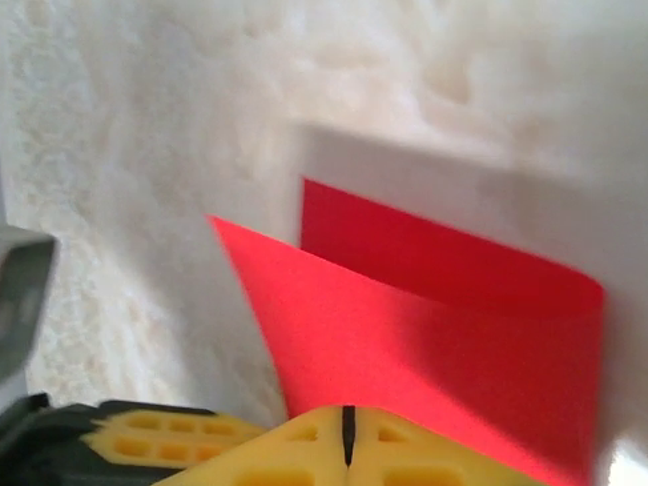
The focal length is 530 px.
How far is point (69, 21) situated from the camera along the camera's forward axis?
0.299 meters

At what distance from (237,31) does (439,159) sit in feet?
0.295

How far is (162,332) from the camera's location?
0.254 m

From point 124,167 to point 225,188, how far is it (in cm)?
10.1

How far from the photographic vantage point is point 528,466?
105 millimetres

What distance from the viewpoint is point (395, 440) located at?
7.8 centimetres

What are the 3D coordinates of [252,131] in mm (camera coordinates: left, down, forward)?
(23, -36, 168)

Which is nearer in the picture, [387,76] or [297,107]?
[387,76]

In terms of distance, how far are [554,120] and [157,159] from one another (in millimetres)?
179

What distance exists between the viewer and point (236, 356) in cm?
19.9

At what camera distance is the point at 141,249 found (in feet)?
0.855

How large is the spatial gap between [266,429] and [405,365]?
0.077 meters

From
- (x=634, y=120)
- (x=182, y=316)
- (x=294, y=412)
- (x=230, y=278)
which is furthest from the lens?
(x=182, y=316)

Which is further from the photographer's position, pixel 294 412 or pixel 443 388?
pixel 294 412

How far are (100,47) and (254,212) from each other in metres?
0.157

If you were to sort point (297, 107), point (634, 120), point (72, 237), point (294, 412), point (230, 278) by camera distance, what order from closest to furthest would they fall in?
1. point (634, 120)
2. point (297, 107)
3. point (294, 412)
4. point (230, 278)
5. point (72, 237)

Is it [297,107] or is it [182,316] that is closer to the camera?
[297,107]

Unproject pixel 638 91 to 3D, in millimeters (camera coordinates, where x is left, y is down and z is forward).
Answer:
(-50, -24, 80)

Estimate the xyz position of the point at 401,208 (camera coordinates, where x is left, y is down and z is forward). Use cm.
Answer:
(-1.8, -0.8, 12.3)

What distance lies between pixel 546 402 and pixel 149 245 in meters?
0.200

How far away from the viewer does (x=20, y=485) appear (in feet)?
0.458

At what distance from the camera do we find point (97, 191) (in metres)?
0.302

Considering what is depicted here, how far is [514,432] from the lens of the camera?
10.6 centimetres
